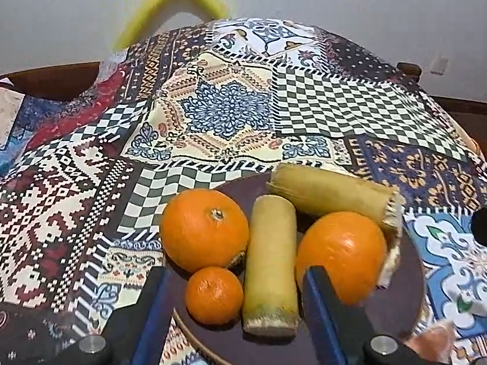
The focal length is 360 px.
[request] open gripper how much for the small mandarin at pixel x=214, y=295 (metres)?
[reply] 0.036 m
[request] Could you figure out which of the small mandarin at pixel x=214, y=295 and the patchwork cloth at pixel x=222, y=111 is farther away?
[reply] The patchwork cloth
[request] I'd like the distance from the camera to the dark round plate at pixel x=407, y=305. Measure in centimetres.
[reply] 22.6 cm
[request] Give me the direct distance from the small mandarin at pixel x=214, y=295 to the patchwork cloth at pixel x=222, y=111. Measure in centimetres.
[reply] 28.6 cm
